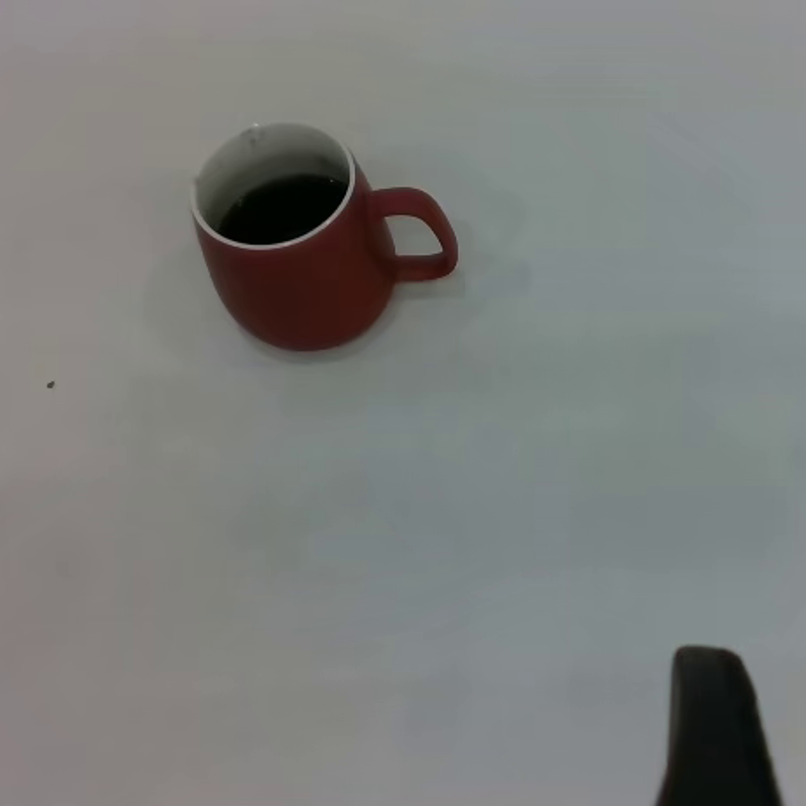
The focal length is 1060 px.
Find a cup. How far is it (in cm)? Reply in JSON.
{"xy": [299, 278], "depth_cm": 50.5}
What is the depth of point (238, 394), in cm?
56.4
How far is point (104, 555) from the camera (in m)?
0.522
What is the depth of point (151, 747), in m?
0.476
